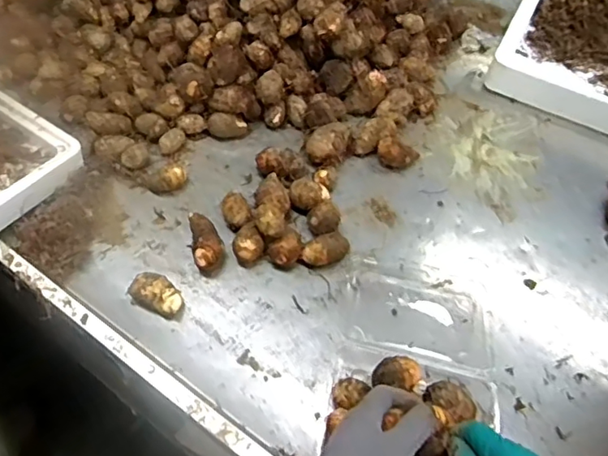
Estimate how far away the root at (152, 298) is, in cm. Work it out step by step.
Opposite edges: (132, 281), (183, 307)
Real span ~ 7.2 cm
Span in the image = sqrt((183 - 132)**2 + (307 - 281)**2) = 57 px
Focal length ~ 550 px
Depth = focal length * real span / span in the image = 550 * 7.2 / 57 = 69.5 cm
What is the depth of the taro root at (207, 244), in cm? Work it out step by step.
Opposite edges: (198, 212), (210, 275)
Real span ~ 8.2 cm
Span in the image = sqrt((210 - 198)**2 + (275 - 212)**2) = 64 px
Depth = focal length * real span / span in the image = 550 * 8.2 / 64 = 70.5 cm
